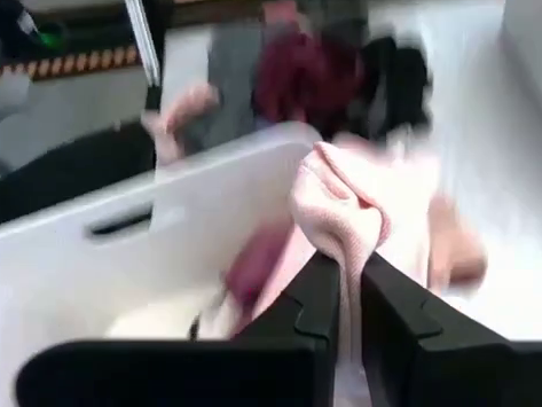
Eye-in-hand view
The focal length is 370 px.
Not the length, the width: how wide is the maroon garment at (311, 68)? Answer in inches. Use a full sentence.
To fit around the maroon garment at (311, 68), the fingers should spread 5.0 inches.
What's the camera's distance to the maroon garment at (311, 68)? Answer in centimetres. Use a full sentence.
The distance between the lens and the maroon garment at (311, 68) is 44.5 centimetres.
